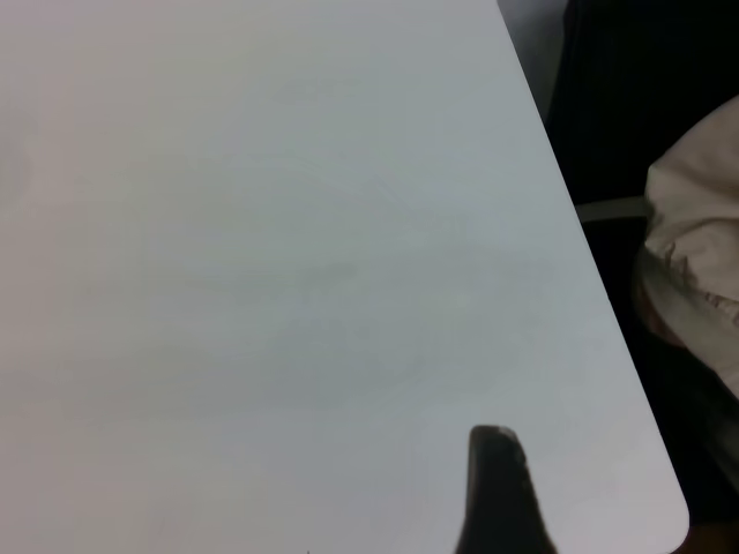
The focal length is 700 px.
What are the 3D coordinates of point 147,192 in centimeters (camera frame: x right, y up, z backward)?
(-16.9, 7.1, -55.4)

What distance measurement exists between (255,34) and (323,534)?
0.459 m

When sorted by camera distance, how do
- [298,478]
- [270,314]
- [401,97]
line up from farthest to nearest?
[401,97]
[270,314]
[298,478]

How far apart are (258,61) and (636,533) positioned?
19.24 inches

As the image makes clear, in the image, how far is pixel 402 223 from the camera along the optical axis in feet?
1.819

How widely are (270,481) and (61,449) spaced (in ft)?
0.432

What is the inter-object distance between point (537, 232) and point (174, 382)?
297 millimetres

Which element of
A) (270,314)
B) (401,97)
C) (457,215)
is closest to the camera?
(270,314)

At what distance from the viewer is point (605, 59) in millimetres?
935

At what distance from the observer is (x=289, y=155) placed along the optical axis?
58.4 centimetres

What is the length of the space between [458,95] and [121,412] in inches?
15.51

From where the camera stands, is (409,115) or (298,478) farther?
(409,115)

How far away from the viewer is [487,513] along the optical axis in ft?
0.316

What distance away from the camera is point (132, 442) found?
0.447 meters

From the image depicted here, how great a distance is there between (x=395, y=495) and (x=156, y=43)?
0.458 m

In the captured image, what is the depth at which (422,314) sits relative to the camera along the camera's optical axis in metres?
0.511

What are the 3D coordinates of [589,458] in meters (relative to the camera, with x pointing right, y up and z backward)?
(0.147, -0.115, -0.460)

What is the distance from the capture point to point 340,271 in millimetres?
526

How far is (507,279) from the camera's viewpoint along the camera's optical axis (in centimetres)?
53.2

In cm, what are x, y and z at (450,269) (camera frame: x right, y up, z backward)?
(6.7, 1.0, -53.4)

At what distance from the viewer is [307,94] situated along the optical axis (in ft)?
2.048

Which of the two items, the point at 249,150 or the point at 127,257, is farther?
the point at 249,150

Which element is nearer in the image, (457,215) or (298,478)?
(298,478)
